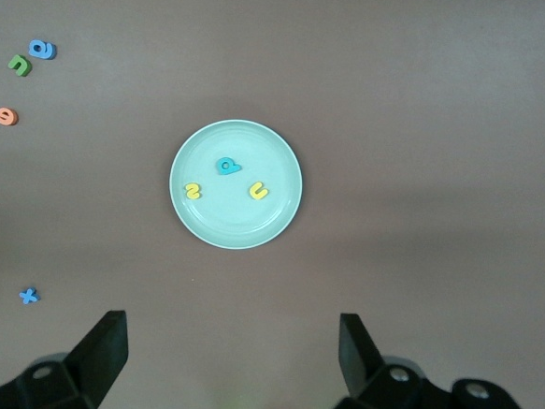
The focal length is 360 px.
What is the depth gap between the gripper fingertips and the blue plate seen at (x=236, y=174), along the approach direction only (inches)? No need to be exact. About 16 inches
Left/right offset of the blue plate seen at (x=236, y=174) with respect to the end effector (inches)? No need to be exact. 1 inch left
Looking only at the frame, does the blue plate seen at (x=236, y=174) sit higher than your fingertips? Yes
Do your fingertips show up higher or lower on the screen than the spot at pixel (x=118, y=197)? Lower
